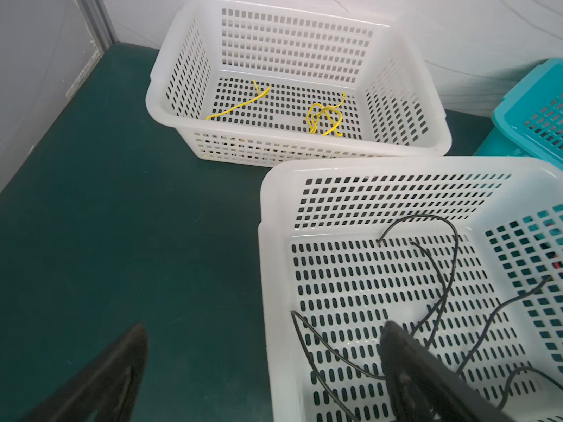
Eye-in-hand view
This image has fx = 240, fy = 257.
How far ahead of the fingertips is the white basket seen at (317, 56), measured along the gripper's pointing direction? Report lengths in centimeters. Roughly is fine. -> 41 cm ahead.
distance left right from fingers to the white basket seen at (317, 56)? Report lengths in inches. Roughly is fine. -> Estimate: 4 in right.
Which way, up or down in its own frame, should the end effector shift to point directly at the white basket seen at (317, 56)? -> Move the gripper up.
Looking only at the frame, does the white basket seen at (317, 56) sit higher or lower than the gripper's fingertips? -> In the frame, the white basket seen at (317, 56) appears higher than the gripper's fingertips.
